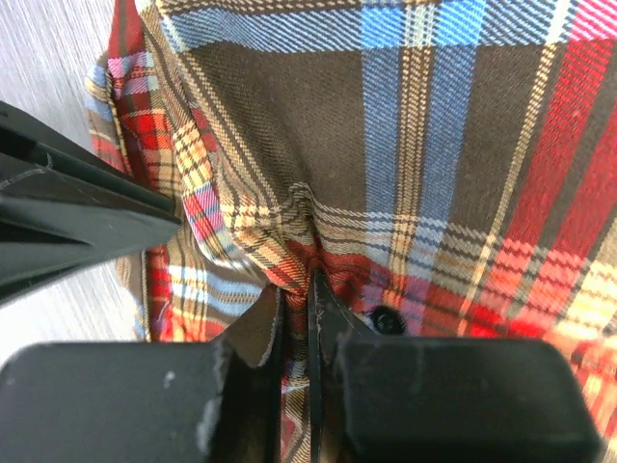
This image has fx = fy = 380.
What is the depth value of pixel x=147, y=115 (m)? -> Close to 0.158 metres.
Depth to pixel x=180, y=68, please. Give it in m. -> I'd say 0.119 metres.
Could you figure out which of pixel x=321, y=34 and pixel x=135, y=36 is farther away? -> Pixel x=135, y=36.
Pixel x=358, y=94 is how far from the camera (m)? -> Maybe 0.104 metres.
